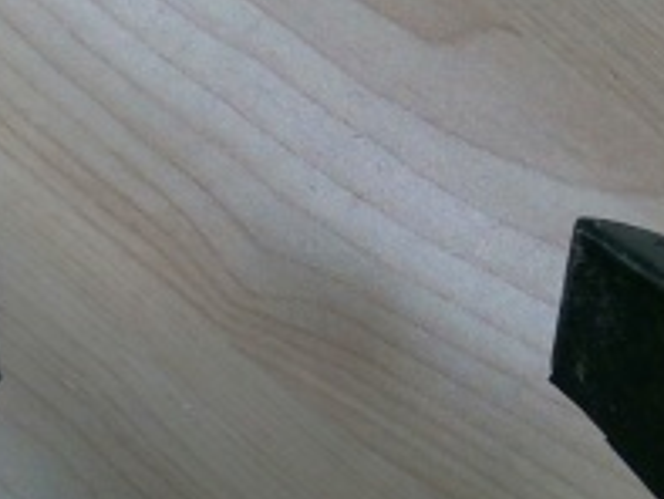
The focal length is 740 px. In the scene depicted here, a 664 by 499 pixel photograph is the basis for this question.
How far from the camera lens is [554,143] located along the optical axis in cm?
15.6

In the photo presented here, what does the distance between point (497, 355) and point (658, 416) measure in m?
0.066

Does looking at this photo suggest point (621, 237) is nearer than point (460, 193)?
Yes

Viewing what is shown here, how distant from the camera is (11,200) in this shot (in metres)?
0.138

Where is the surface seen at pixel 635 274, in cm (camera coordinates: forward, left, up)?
(9.0, -3.5, -0.3)

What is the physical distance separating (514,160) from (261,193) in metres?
0.052

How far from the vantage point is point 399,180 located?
15.0 centimetres

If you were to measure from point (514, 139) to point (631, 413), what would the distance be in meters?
0.074

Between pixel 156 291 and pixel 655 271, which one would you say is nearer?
pixel 655 271

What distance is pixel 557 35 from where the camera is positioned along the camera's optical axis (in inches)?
6.13

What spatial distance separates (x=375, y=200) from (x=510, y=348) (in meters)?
0.041

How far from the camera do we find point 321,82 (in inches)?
5.81

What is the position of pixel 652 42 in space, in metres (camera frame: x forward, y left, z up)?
(0.159, -0.065, 0.043)

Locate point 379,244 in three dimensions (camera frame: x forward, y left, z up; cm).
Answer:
(14.9, -0.9, 0.1)

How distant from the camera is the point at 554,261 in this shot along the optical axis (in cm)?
15.6

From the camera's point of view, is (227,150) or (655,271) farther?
(227,150)

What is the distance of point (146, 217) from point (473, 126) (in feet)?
0.224

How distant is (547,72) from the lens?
0.510 ft

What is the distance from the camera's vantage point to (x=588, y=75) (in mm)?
157

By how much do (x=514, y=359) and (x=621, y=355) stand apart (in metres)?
0.062

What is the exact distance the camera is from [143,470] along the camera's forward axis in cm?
14.2
